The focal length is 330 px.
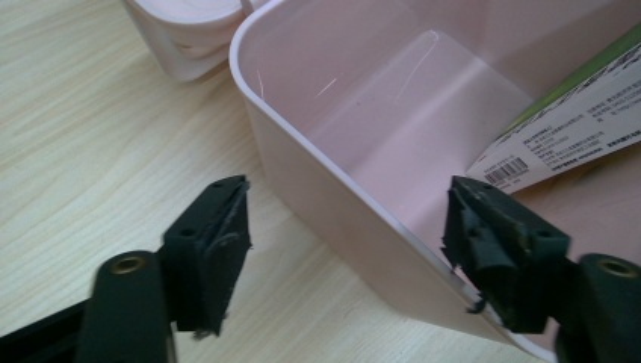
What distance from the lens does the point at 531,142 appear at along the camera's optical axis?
0.183 m

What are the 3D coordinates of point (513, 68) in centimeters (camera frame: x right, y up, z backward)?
(15.8, 9.1, -26.4)

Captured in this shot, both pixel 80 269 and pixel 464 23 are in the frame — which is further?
pixel 464 23

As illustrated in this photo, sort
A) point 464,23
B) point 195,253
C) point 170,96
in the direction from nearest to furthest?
1. point 195,253
2. point 170,96
3. point 464,23

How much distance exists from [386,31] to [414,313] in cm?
19.5

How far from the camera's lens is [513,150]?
196mm

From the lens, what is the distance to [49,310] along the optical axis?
196 millimetres

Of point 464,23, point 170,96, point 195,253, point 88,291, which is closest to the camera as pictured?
point 195,253

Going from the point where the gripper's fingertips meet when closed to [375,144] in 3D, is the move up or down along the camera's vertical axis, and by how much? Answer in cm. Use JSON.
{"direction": "up", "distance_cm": 3.4}

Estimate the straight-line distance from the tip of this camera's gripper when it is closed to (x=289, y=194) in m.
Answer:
0.084

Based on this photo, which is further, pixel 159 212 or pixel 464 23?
pixel 464 23

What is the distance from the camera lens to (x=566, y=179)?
20.7 centimetres

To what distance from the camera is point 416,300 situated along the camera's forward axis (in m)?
0.150

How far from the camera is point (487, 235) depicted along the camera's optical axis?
0.078 metres

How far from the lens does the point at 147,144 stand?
23.5 cm

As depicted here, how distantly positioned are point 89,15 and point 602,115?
1.170ft

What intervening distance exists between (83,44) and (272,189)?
197 millimetres

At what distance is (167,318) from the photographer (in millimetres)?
55

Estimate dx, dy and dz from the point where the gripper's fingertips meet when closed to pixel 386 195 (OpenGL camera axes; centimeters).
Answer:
(3.7, -0.4, -12.0)

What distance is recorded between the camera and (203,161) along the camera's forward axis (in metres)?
0.234

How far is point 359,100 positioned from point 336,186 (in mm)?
160

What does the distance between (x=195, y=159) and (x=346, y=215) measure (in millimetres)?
145

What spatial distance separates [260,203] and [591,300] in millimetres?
192

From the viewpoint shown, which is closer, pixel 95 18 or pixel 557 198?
pixel 557 198

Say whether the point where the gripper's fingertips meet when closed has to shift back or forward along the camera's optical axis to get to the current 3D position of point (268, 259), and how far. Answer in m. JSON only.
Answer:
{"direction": "forward", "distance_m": 0.102}

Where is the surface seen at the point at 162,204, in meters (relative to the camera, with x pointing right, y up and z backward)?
(-0.106, -0.016, -0.222)

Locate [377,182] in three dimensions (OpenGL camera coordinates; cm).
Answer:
(4.2, -0.1, -23.6)
